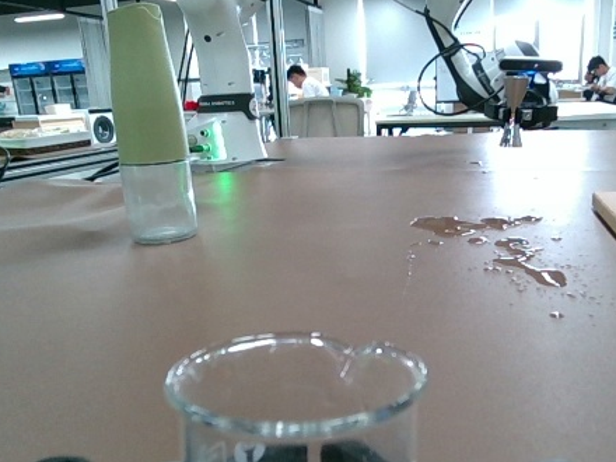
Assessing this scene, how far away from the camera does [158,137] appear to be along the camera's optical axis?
22.07 inches

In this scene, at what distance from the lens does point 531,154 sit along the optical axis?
1087mm

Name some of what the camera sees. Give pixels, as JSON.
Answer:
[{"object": "small clear glass cup", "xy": [296, 440]}]

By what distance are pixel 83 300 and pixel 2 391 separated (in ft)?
0.43

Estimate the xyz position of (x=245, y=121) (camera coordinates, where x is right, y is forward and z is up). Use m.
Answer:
(-0.128, 1.151, 0.229)

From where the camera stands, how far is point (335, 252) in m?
0.50

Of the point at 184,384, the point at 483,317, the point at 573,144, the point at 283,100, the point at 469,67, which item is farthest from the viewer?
the point at 283,100

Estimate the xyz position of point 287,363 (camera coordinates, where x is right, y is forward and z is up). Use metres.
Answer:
(-0.005, 0.152, -0.037)

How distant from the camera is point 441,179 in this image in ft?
2.83

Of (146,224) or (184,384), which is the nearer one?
(184,384)

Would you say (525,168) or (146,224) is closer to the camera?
(146,224)

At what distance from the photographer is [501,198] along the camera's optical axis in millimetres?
687

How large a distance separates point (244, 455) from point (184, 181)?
50.7 centimetres

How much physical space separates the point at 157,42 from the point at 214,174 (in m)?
0.53

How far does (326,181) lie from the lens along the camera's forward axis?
0.91m

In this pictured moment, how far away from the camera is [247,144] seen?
116.0 cm

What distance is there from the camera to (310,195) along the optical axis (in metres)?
0.79
